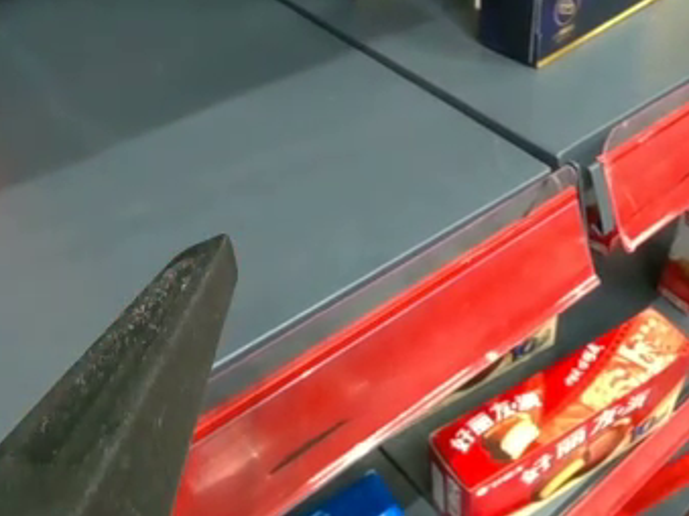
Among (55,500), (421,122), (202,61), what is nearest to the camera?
(55,500)

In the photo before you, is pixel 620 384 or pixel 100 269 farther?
pixel 620 384

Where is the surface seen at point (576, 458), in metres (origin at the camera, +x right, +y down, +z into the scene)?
(0.188, 0.162, 0.519)

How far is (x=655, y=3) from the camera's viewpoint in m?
0.313

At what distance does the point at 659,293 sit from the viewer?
71.2 centimetres

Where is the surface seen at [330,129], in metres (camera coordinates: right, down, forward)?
(-0.004, -0.048, 0.259)

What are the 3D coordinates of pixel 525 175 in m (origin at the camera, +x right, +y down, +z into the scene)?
(0.062, -0.028, 0.225)

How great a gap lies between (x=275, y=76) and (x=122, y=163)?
2.92 inches

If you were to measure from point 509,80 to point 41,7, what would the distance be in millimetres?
232

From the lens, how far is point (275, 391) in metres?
0.182

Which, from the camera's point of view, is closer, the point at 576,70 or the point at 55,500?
the point at 55,500

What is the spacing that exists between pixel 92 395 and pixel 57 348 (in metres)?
0.113

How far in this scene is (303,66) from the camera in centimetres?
29.7

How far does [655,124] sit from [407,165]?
0.316 ft

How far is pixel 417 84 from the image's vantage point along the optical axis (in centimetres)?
28.1

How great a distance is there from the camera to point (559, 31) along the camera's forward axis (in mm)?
275

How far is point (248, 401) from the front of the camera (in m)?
0.179

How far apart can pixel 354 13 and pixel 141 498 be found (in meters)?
0.283

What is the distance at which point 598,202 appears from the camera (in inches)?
9.17

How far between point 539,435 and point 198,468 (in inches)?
14.23

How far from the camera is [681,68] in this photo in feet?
0.883

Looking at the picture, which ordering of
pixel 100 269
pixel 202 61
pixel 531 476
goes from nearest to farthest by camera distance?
pixel 100 269 < pixel 202 61 < pixel 531 476
